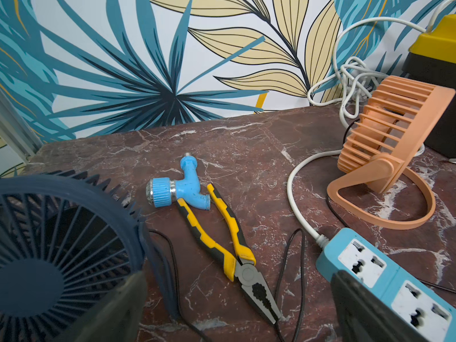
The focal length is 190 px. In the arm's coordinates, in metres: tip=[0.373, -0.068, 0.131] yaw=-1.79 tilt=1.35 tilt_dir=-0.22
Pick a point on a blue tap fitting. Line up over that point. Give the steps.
Blue tap fitting: pixel (183, 188)
Going straight down, the gripper lands at: (237, 340)
Gap right in the picture ≈ -0.074 m
Gap up in the picture ≈ 0.149 m
Picture right, in the arm's axes = (cos(yaw), sin(yaw)) = (cos(-1.79), sin(-1.79)) = (-0.217, -0.976)
Picture up, in the arm's axes = (-sin(yaw), cos(yaw)) = (0.976, -0.217)
Move = gap right × picture right + gap up × picture up = -0.074 × (-0.217, -0.976) + 0.149 × (0.976, -0.217) = (0.161, 0.040) m
New position = tip + move = (0.373, -0.068) + (0.161, 0.040) = (0.534, -0.028) m
Distance to move = √(0.161² + 0.040²) = 0.166 m
Already lined up (within 0.02 m)? 0.166 ≥ 0.02, so no
